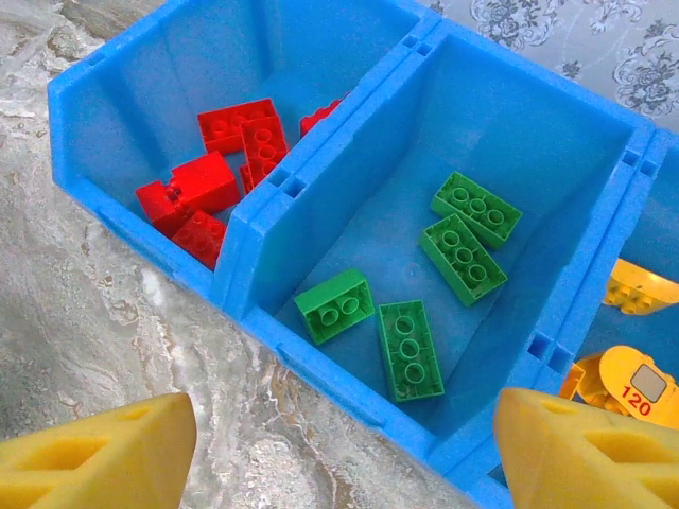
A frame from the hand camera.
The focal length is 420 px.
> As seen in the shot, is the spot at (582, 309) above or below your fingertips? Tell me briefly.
In the shot, the spot at (582, 309) is above the fingertips.
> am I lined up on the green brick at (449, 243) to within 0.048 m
No
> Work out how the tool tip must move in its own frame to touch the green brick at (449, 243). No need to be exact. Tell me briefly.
Move 0.08 m right, 0.06 m down and 0.22 m forward.
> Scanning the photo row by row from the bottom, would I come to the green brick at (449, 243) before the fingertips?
No.
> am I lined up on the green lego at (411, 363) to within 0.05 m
No
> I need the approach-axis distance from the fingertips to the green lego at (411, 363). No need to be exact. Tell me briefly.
0.14 m along the approach axis.
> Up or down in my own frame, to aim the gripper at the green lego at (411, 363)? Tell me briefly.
You'd move down.
